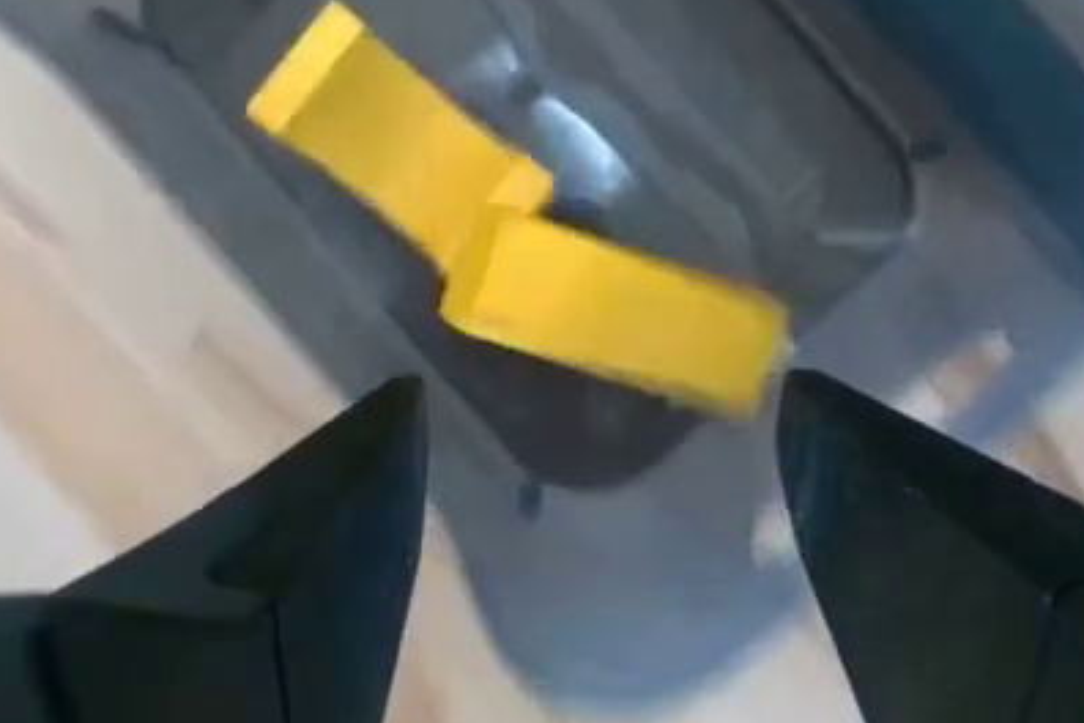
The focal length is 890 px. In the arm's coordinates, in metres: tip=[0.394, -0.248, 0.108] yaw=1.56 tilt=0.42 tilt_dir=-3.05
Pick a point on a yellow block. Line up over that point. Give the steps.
Yellow block: pixel (349, 105)
Going straight down, the gripper lands at: (592, 377)
Offset right in the image ≈ -0.050 m
Offset up in the image ≈ 0.055 m
Image right, in the arm's axes = (cos(yaw), sin(yaw)) = (cos(1.56), sin(1.56)) = (0.011, 1.000)
Image up, in the arm's axes = (-sin(yaw), cos(yaw)) = (-1.000, 0.011)
Move = offset right × image right + offset up × image up = -0.050 × (0.011, 1.000) + 0.055 × (-1.000, 0.011) = (-0.056, -0.049) m
Goal = tip + move = (0.394, -0.248) + (-0.056, -0.049) = (0.338, -0.297) m
Length of the move = √((-0.056)² + (-0.049)²) = 0.074 m
Lined up before moving (within 0.02 m)? 0.074 ≥ 0.02, so no
